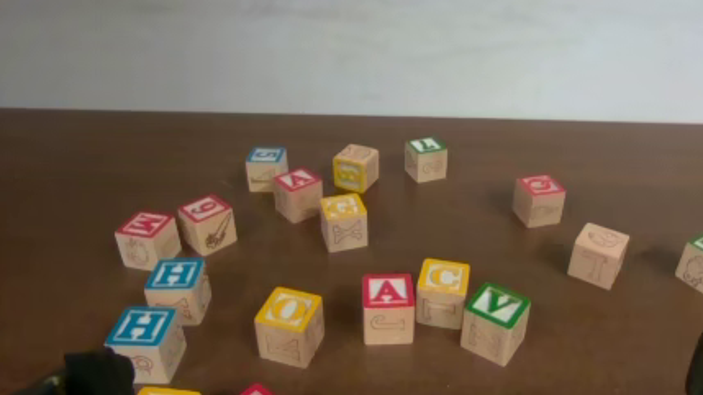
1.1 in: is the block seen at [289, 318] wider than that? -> Yes
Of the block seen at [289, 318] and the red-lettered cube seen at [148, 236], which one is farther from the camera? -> The red-lettered cube
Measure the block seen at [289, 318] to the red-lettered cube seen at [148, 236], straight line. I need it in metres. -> 0.134 m
